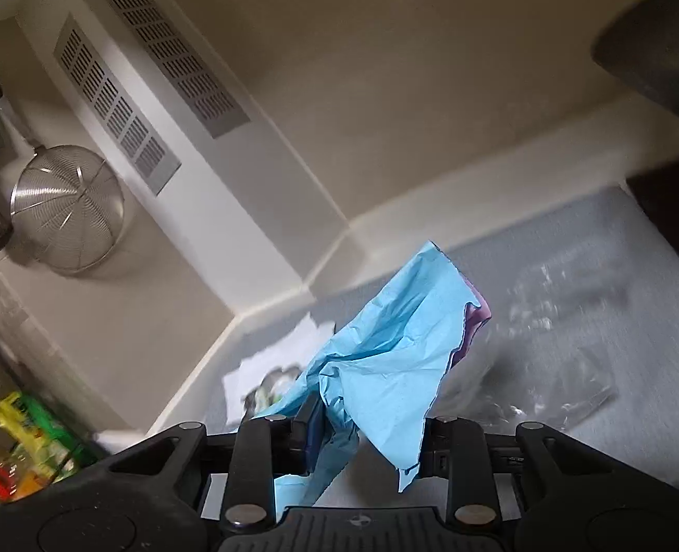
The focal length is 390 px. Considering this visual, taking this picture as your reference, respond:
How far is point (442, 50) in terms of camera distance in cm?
37.2

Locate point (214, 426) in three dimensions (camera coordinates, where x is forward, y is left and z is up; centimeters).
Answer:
(40.2, 14.5, -16.8)

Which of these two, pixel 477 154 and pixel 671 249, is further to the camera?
pixel 477 154

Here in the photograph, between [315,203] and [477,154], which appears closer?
[477,154]

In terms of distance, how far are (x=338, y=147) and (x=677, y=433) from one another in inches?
18.81

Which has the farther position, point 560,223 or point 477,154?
point 477,154

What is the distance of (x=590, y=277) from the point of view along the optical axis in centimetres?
22.1

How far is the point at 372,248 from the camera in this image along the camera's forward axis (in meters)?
0.547

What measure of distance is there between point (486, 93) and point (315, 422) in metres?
0.410

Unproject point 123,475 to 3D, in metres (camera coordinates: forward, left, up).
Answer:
(0.060, 0.043, -0.038)

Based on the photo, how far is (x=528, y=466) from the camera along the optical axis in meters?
0.068

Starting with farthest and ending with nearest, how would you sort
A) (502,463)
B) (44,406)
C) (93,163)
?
(44,406) > (93,163) > (502,463)

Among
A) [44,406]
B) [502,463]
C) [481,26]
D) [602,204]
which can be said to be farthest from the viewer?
[44,406]

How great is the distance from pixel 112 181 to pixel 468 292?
46.7 cm

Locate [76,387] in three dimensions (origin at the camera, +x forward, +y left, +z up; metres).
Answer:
(0.407, 0.348, -0.135)

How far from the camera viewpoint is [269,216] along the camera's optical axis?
18.02 inches

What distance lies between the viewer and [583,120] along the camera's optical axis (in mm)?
340

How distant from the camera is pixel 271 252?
17.92 inches

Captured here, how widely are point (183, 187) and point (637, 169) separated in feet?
1.746

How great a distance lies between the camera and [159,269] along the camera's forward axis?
1.580 ft

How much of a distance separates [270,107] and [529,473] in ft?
1.731

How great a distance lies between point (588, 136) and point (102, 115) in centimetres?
59.7

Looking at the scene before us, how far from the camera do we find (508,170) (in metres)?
0.409
